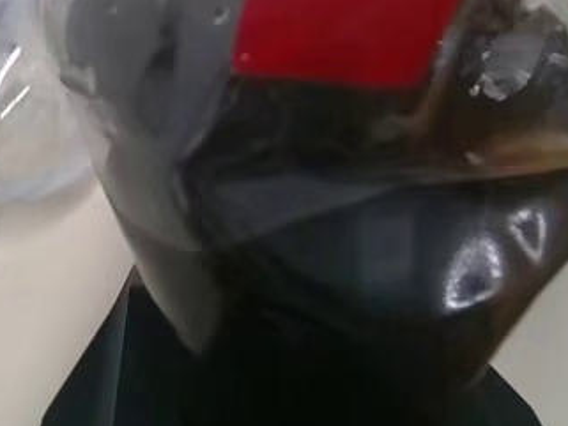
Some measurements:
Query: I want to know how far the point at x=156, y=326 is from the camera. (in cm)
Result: 7.1 centimetres
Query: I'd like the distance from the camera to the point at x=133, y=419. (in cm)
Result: 6.2 centimetres
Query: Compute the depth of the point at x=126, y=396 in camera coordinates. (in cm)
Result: 6.3 centimetres
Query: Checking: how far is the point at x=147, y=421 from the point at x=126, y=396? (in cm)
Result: 0.3 centimetres
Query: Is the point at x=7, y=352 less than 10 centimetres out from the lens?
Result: nope
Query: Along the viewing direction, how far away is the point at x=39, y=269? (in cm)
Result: 21.9 centimetres
